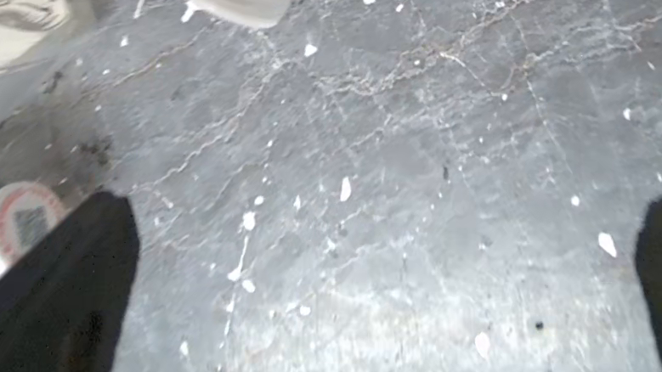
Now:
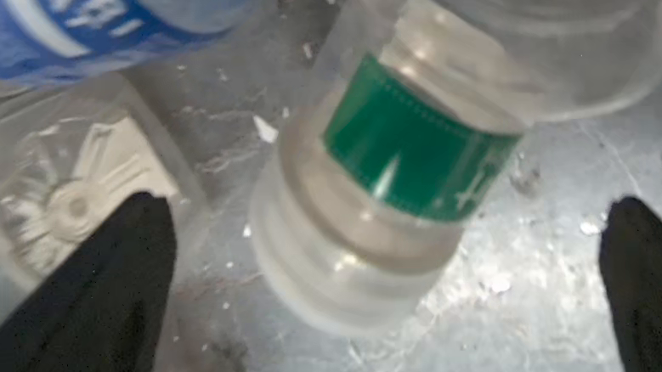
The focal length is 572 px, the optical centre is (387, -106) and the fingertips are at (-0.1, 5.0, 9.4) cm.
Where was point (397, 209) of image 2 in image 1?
out of view
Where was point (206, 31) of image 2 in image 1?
out of view
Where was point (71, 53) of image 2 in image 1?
out of view
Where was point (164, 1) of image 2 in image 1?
out of view
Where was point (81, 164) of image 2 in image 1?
out of view
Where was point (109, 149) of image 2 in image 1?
out of view
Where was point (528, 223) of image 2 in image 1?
[331, 2]
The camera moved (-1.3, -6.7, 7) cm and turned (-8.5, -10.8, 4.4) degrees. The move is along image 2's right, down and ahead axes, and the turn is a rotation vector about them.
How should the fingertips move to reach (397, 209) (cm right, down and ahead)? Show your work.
Same point in image 1: out of view, so can't triangulate
Depth ≈ 9.4 cm
Right of the camera ≈ 0.2 cm
Down from the camera ≈ 4.8 cm
Offset = (right, down, depth) - fingertips = (0.2, 4.8, 9.4) - (-0.1, 5.0, 9.4) = (0.3, -0.2, 0.0) cm
If I closed now, would that point be between the fingertips? yes
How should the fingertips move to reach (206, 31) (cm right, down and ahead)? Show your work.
Same point in image 1: out of view, so can't triangulate
Depth ≈ 11.3 cm
Right of the camera ≈ -3.6 cm
Down from the camera ≈ 2.5 cm
Offset = (right, down, depth) - fingertips = (-3.6, 2.5, 11.3) - (-0.1, 5.0, 9.4) = (-3.5, -2.5, 1.9) cm
If I closed now, would that point be between the fingertips? no
